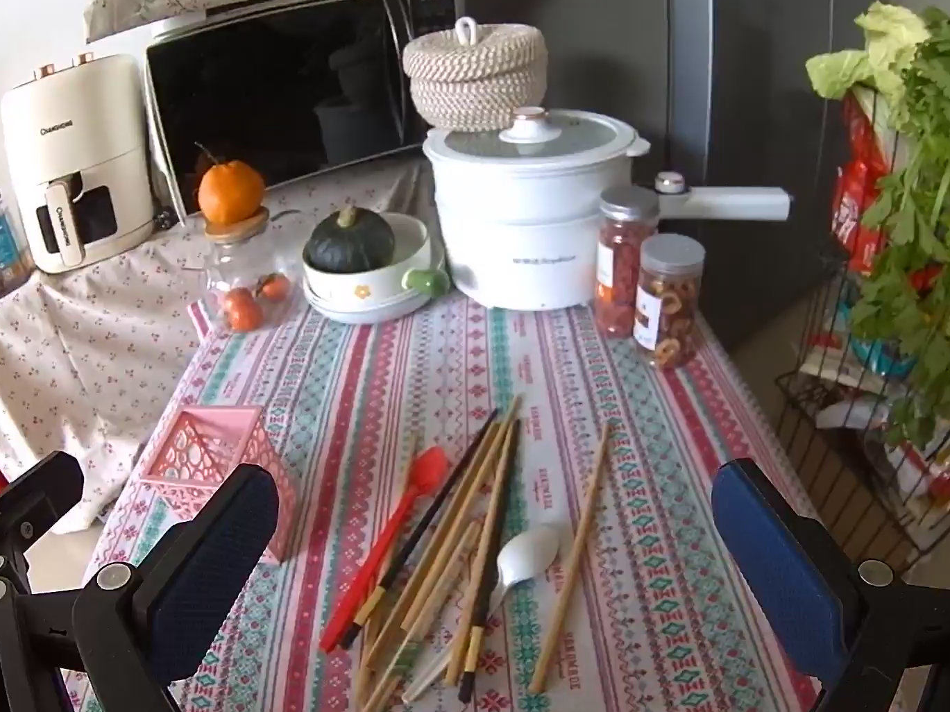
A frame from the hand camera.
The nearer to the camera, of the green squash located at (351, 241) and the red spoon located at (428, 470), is the red spoon.
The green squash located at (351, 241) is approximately 10.0 centimetres in width.
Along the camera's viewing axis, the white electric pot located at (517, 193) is 48.8 centimetres out.
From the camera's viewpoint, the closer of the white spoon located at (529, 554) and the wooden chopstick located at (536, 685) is the wooden chopstick.
